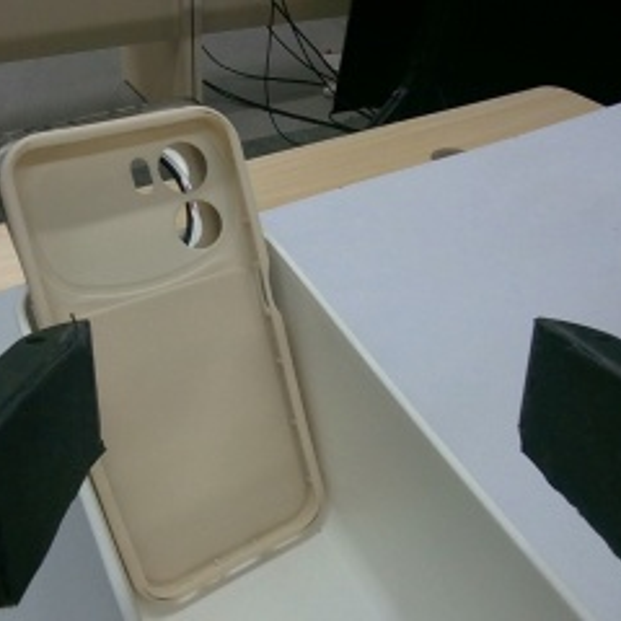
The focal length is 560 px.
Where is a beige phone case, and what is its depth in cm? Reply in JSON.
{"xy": [122, 187], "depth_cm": 19.3}
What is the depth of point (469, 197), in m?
0.433
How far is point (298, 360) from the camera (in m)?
0.221
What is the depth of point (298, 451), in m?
0.229
